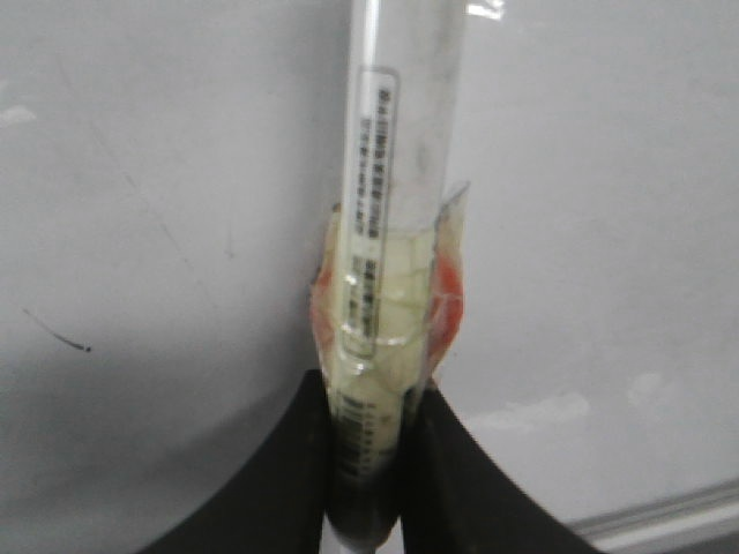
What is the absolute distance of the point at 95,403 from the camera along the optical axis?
0.118m

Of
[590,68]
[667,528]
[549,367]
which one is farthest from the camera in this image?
[667,528]

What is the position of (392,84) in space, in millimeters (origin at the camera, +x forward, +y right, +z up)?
(75, 3, 22)

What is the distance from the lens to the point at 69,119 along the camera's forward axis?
9.5cm

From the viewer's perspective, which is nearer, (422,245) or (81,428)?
(422,245)

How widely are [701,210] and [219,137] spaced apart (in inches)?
3.94

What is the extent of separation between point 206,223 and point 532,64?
0.066m

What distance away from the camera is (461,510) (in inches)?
2.76

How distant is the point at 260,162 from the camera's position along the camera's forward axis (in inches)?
4.03

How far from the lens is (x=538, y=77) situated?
0.105 m

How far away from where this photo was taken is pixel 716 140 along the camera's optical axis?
0.116m

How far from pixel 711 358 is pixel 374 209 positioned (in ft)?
0.352

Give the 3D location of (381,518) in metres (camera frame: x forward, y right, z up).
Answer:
(0.104, 0.002, -0.048)

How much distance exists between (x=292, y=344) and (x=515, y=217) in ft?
0.173

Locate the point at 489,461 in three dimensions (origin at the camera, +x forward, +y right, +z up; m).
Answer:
(0.083, 0.017, -0.030)

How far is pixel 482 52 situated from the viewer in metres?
0.102

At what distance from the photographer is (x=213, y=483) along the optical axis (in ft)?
0.421

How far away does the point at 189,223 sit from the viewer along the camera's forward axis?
4.12 inches

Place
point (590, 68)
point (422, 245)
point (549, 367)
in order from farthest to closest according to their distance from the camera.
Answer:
point (549, 367)
point (590, 68)
point (422, 245)

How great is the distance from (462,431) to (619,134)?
0.215ft

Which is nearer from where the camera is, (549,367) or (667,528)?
(549,367)

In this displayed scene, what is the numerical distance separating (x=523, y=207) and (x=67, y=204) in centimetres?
8.5
